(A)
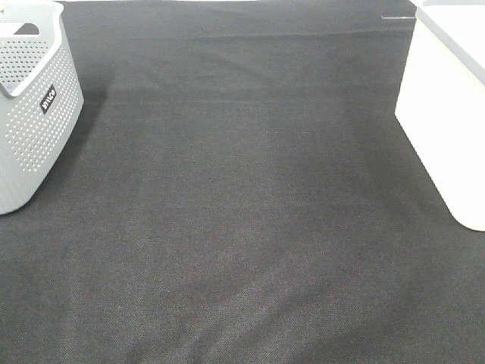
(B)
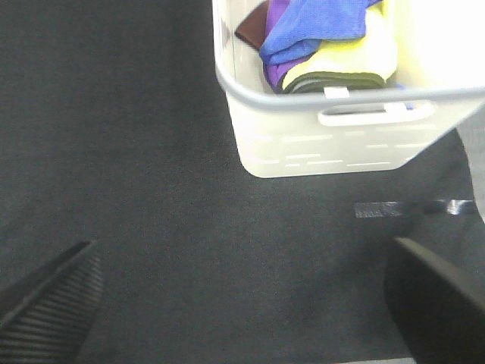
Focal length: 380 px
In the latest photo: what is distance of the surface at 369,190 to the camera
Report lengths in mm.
about 480 mm
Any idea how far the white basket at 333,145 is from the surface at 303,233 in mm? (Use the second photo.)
about 128 mm
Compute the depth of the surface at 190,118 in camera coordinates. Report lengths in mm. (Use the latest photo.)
about 523 mm
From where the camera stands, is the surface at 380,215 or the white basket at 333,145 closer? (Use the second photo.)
the white basket at 333,145
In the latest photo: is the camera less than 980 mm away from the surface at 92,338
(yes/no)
yes
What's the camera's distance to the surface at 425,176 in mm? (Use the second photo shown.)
about 488 mm
